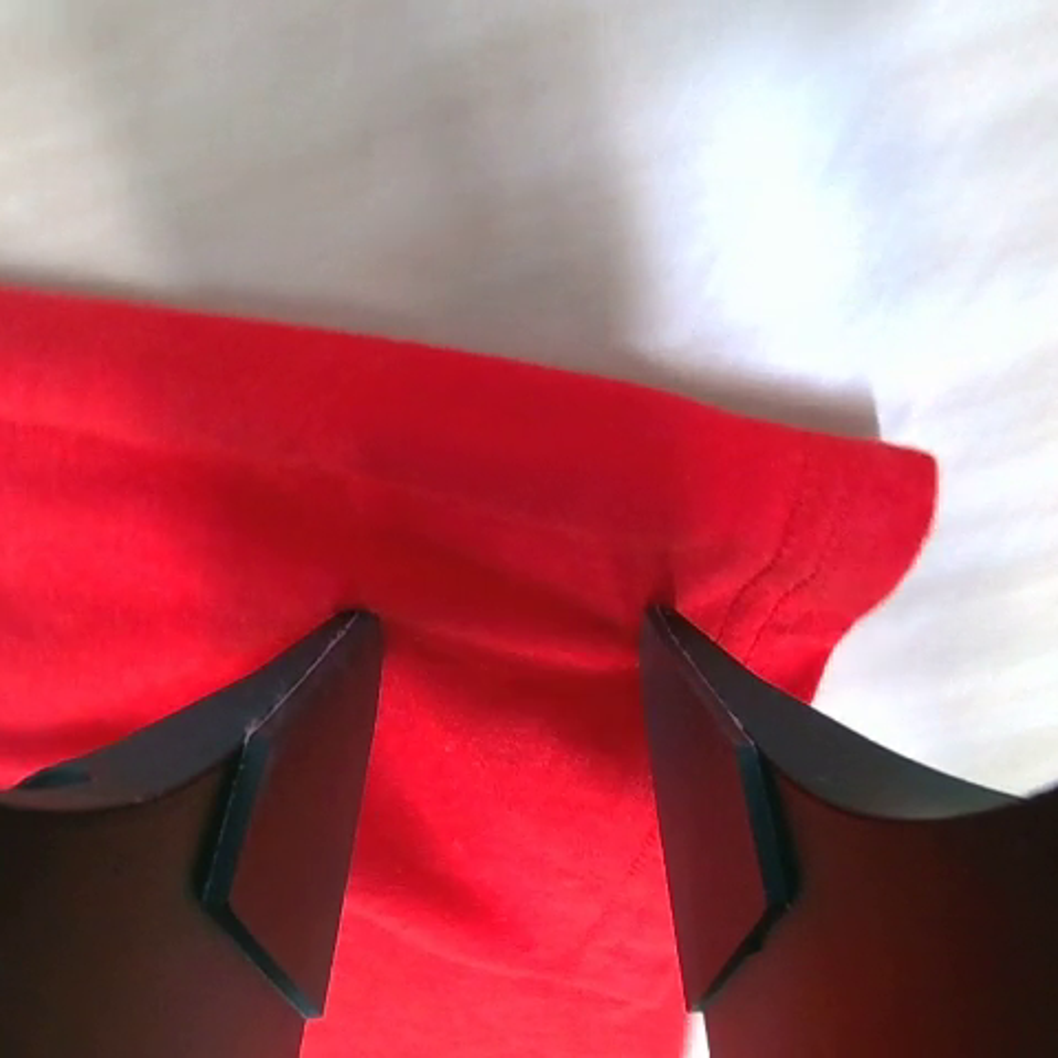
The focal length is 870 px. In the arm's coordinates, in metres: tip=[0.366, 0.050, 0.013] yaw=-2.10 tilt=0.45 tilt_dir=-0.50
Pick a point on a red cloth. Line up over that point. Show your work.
Red cloth: pixel (87, 505)
Where the gripper would land: (502, 632)
Error right in the image ≈ -0.067 m
Error up in the image ≈ 0.023 m
Image right, in the arm's axes = (cos(yaw), sin(yaw)) = (cos(-2.10), sin(-2.10)) = (-0.505, -0.863)
Image up, in the arm's axes = (-sin(yaw), cos(yaw)) = (0.863, -0.505)
Move = error right × image right + error up × image up = -0.067 × (-0.505, -0.863) + 0.023 × (0.863, -0.505) = (0.054, 0.046) m
Goal = tip + move = (0.366, 0.050) + (0.054, 0.046) = (0.420, 0.096) m
Distance to move = √(0.054² + 0.046²) = 0.071 m
Already lined up (within 0.02 m)? 0.071 ≥ 0.02, so no
